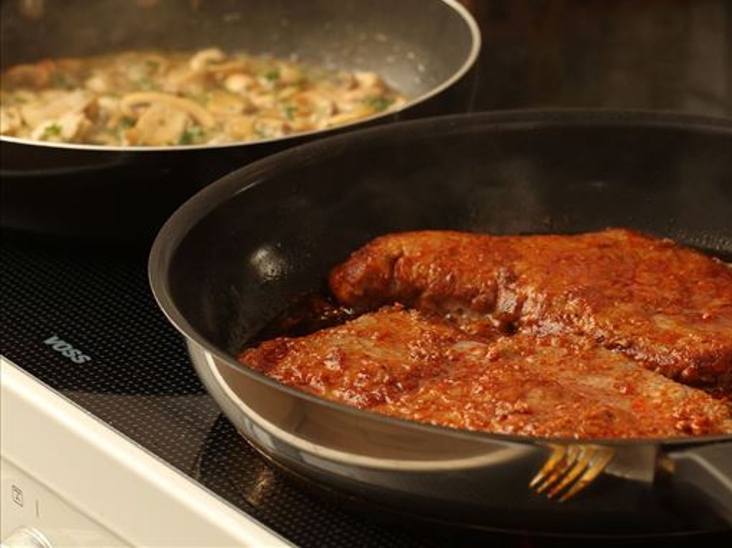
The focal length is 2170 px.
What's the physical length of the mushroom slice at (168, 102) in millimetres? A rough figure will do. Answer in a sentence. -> I'd say 41 mm.
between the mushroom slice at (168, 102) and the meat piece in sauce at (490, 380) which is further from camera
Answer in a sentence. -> I think the mushroom slice.
